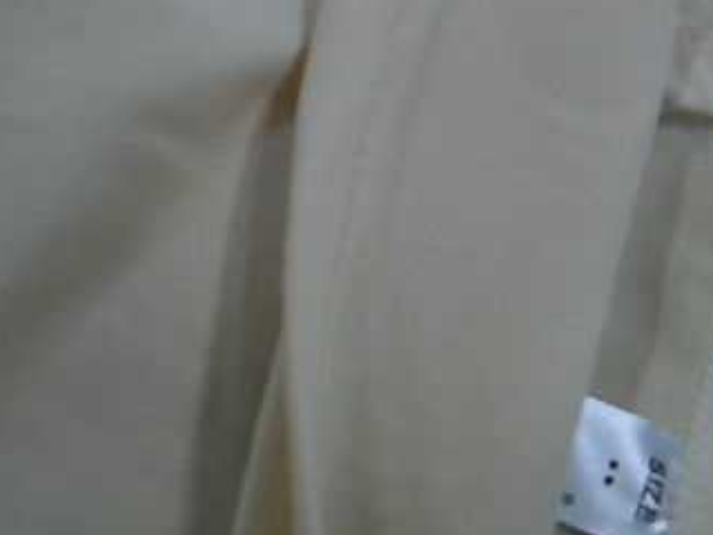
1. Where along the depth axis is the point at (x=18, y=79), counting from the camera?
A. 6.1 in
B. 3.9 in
A.
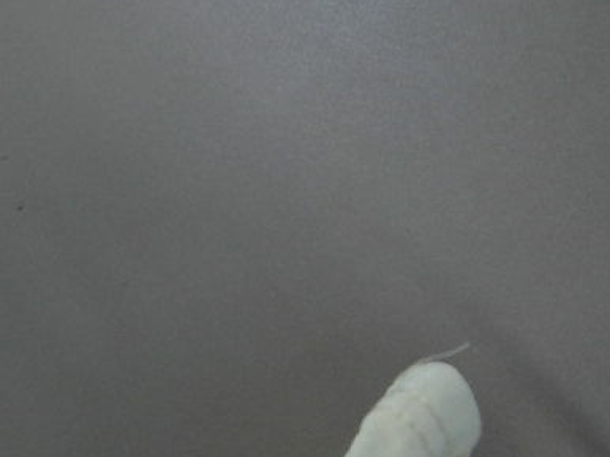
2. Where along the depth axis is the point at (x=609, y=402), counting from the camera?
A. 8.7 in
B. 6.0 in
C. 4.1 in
A.
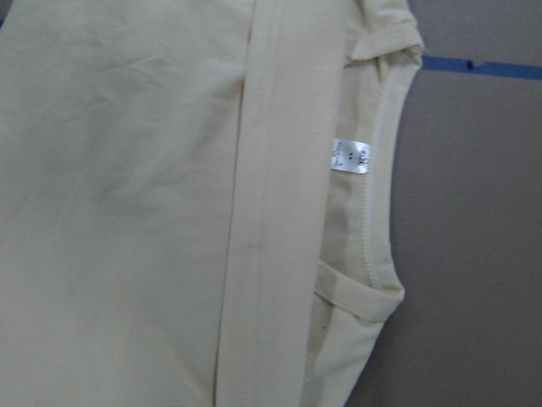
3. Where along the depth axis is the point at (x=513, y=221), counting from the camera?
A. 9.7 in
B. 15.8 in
A.
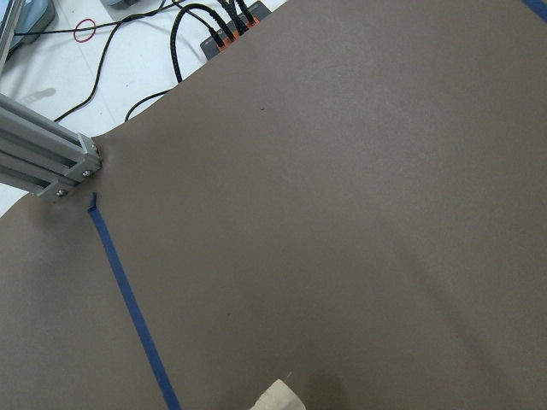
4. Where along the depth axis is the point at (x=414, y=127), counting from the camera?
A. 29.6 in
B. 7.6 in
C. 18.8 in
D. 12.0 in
D.
